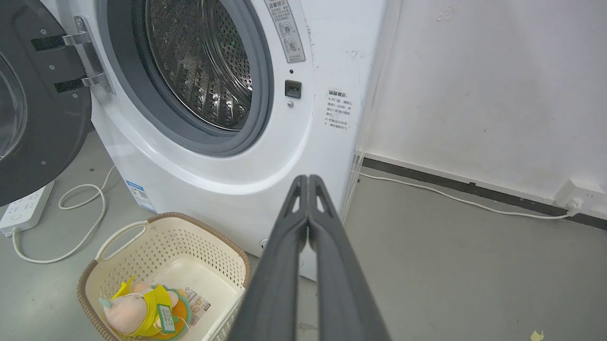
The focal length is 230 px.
Please compare the surface at [181, 270] and the surface at [263, 232] and say which is nearer to the camera.
A. the surface at [181, 270] B. the surface at [263, 232]
Answer:
B
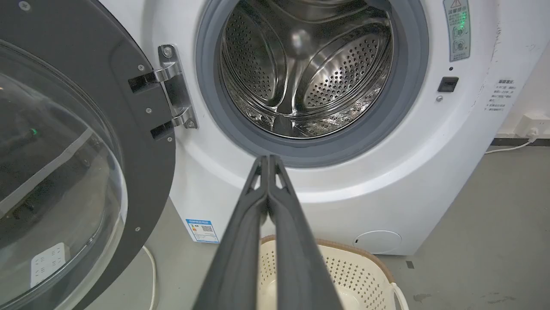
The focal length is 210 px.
Please compare the surface at [99, 73] and the surface at [429, 77] and say which is nearer to the camera.
A. the surface at [429, 77] B. the surface at [99, 73]
Answer:
B
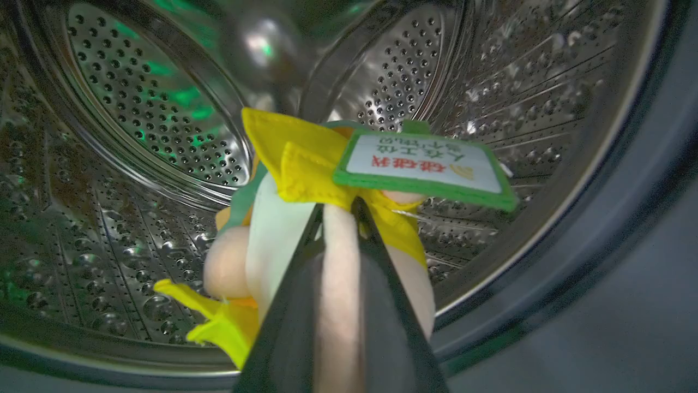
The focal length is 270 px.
Please compare the surface at [503, 339] and the surface at [630, 271] and say which is nearer to the camera.
A. the surface at [503, 339] B. the surface at [630, 271]
Answer:
B
